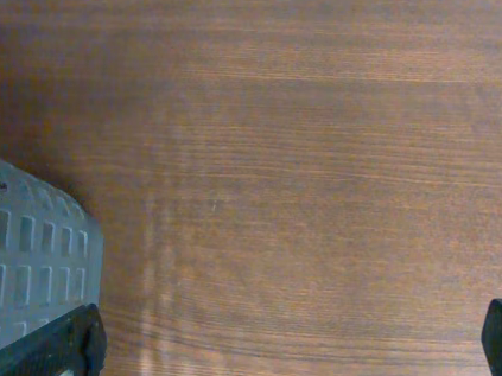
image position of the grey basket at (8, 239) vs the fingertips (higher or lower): Higher
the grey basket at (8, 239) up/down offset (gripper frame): Down by 65 mm
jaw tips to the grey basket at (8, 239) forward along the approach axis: 133 mm
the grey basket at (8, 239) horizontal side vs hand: Left
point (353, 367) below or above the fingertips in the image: Below
